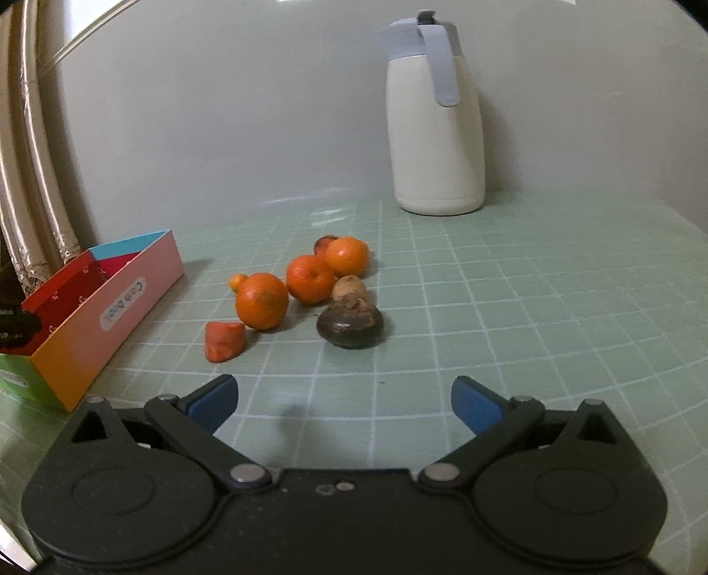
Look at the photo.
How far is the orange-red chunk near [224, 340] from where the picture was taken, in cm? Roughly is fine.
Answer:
22cm
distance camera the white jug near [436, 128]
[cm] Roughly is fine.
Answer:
34cm
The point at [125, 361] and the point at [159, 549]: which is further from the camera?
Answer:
The point at [125, 361]
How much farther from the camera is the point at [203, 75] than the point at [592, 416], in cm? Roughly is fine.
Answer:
38cm
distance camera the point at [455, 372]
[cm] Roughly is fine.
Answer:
18cm
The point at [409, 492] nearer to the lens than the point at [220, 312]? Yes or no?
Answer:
Yes
